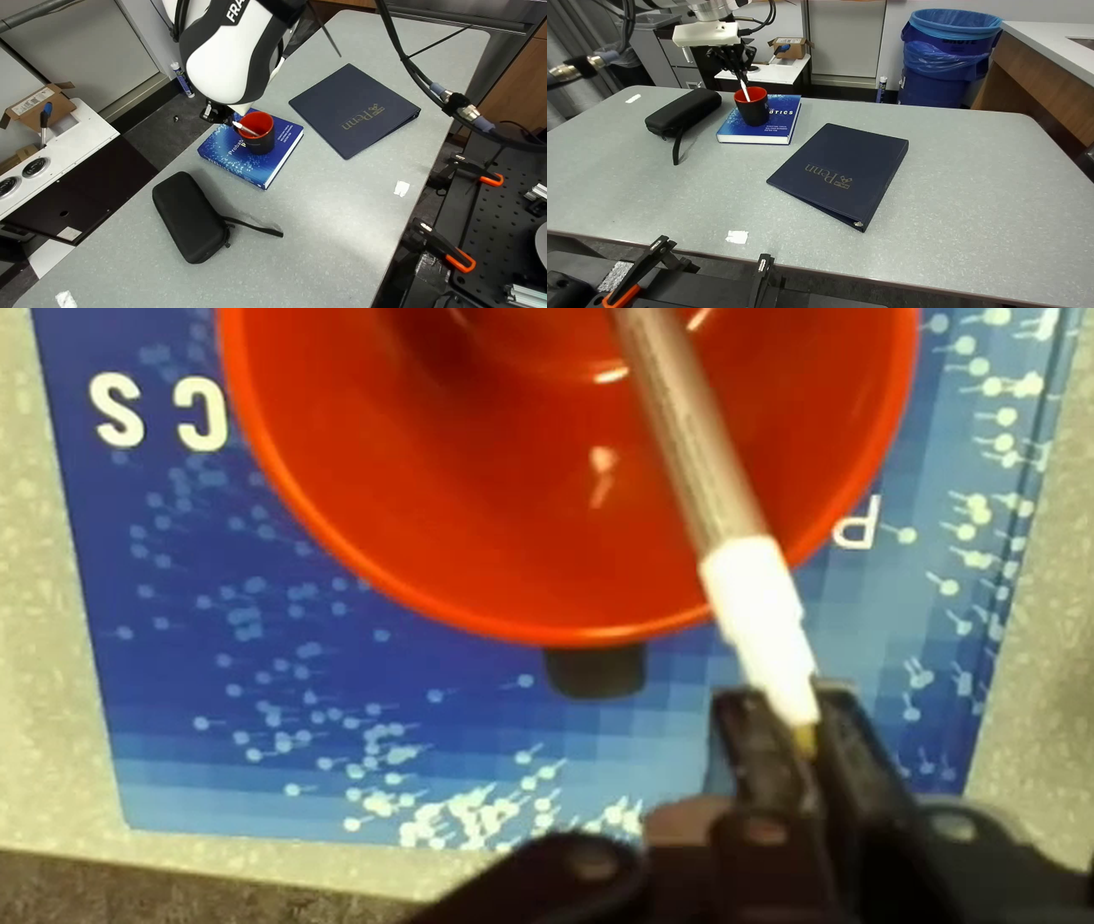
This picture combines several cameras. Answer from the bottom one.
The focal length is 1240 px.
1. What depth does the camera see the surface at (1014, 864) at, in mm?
123 mm
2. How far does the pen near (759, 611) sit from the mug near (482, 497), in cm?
6.4 cm
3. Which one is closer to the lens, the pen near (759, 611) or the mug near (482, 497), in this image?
the pen
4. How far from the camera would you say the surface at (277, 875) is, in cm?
36.0 cm
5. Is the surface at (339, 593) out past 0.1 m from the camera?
yes
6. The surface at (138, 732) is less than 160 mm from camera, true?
no
